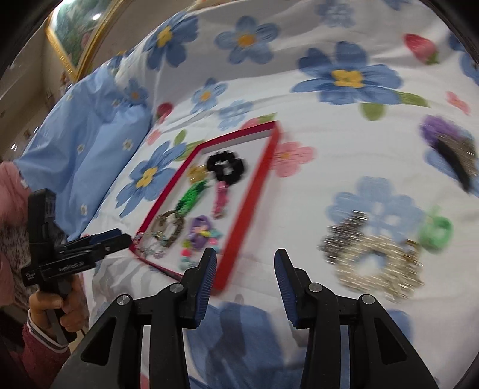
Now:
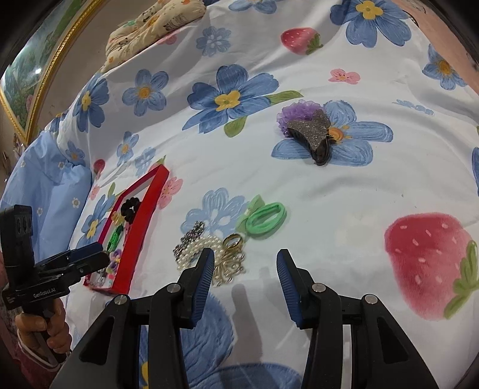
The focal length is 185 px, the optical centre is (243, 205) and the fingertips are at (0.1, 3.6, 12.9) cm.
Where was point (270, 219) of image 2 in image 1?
[443, 234]
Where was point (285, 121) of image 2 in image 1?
[432, 130]
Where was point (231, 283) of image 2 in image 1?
[409, 297]
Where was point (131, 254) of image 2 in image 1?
[240, 231]
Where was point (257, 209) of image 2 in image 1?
[434, 219]
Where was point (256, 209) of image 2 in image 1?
[433, 219]
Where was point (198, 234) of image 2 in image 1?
[359, 228]
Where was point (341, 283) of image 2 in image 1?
out of view
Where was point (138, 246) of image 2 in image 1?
[247, 220]
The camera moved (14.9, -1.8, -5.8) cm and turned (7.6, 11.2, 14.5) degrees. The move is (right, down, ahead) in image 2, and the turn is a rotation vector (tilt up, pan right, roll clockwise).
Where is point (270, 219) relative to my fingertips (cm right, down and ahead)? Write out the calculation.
Match in image 1: (443, 234)
Lens distortion: too large to triangulate
Estimated depth ≈ 18.9 cm
Right of the camera = (x - centre x) * depth / focal length = (270 - 243) * 18.9 / 185 = 2.8 cm
Down from the camera = (y - centre y) * depth / focal length = (219 - 205) * 18.9 / 185 = 1.4 cm
Offset = (right, down, depth) - fingertips = (2.8, 1.4, 18.9) - (0.1, 3.6, 12.9) = (2.7, -2.2, 6.0) cm
Between the fingers? no
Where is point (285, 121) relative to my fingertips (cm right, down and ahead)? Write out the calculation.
Match in image 1: (432, 130)
Lens distortion: too large to triangulate
Estimated depth ≈ 26.8 cm
Right of the camera ≈ 6.7 cm
Down from the camera ≈ -13.5 cm
Offset = (right, down, depth) - fingertips = (6.7, -13.5, 26.8) - (0.1, 3.6, 12.9) = (6.6, -17.1, 13.9) cm
Between the fingers? no
